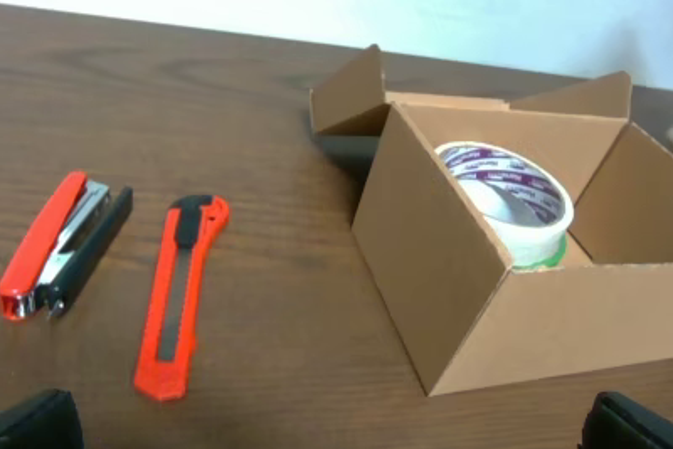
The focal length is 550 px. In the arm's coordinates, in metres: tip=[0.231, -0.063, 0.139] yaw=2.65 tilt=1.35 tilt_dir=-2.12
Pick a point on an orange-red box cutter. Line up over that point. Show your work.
Orange-red box cutter: at (197, 214)
Where the gripper would land: below the picture
Offset right in the picture: about -0.051 m
Offset up in the picture: about 0.216 m
Picture right, in the arm's axes = (cos(yaw), sin(yaw)) = (cos(2.65), sin(2.65)) = (-0.882, 0.472)
Picture up, in the arm's axes = (-sin(yaw), cos(yaw)) = (-0.472, -0.882)
Move = offset right * picture right + offset up * picture up = -0.051 * (-0.882, 0.472) + 0.216 * (-0.472, -0.882) = (-0.057, -0.215) m
New position = tip + move = (0.231, -0.063) + (-0.057, -0.215) = (0.174, -0.278) m
Distance to move = sqrt((-0.057)^2 + (-0.215)^2) = 0.222 m
Lined up before the move (within 0.02 m)? 0.222 >= 0.02, so no
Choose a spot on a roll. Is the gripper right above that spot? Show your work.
Roll: at (519, 195)
Where the gripper would land: below the picture
Offset right in the picture: about 0.144 m
Offset up in the picture: about 0.230 m
Picture right, in the arm's axes = (cos(yaw), sin(yaw)) = (cos(2.65), sin(2.65)) = (-0.882, 0.472)
Picture up, in the arm's axes = (-sin(yaw), cos(yaw)) = (-0.472, -0.882)
Move = offset right * picture right + offset up * picture up = 0.144 * (-0.882, 0.472) + 0.230 * (-0.472, -0.882) = (-0.236, -0.135) m
New position = tip + move = (0.231, -0.063) + (-0.236, -0.135) = (-0.005, -0.198) m
Distance to move = sqrt((-0.236)^2 + (-0.135)^2) = 0.272 m
Lined up (within 0.02 m)? 0.272 >= 0.02, so no
